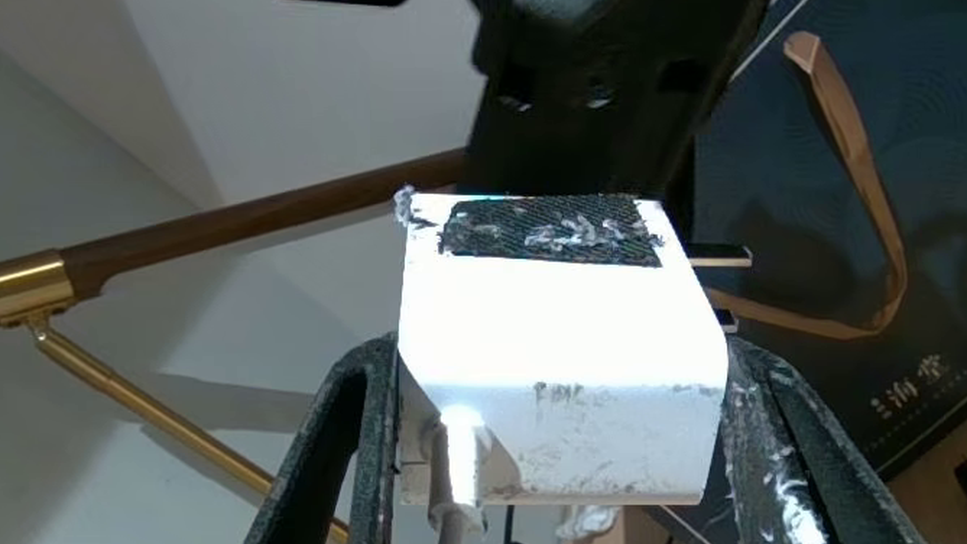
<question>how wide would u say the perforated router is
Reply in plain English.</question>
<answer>The physical width of the perforated router comes out to 4.6 centimeters.</answer>
